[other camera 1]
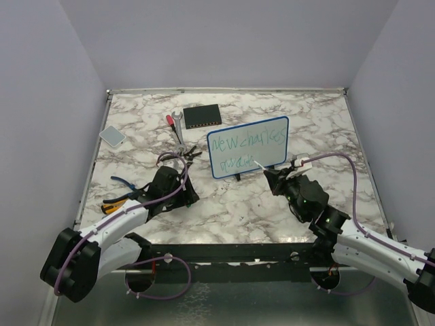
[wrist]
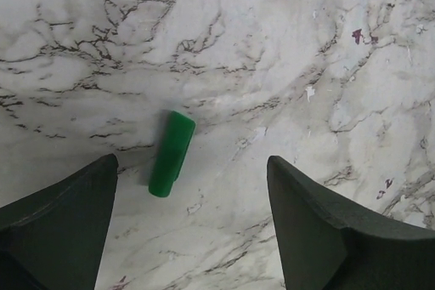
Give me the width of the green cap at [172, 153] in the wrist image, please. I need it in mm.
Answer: 13mm
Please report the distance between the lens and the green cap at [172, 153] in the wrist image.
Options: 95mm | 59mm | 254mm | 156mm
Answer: 156mm
